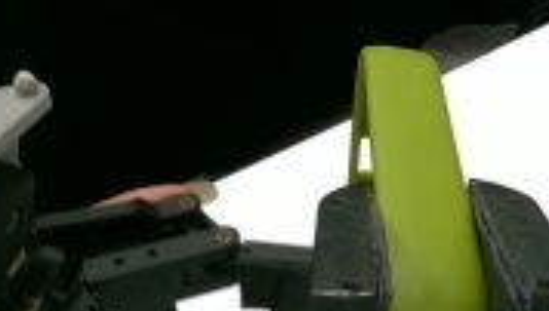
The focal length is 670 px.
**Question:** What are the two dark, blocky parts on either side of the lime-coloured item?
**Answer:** Gripper fingers

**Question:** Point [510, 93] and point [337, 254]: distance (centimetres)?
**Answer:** 44.5 cm

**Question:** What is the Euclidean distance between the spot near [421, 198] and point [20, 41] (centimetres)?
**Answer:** 100.9 cm

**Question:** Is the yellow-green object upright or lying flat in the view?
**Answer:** It appears upright in the view.

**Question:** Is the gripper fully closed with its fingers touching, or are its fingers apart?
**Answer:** The gripper's fingers are apart, with an object between them.

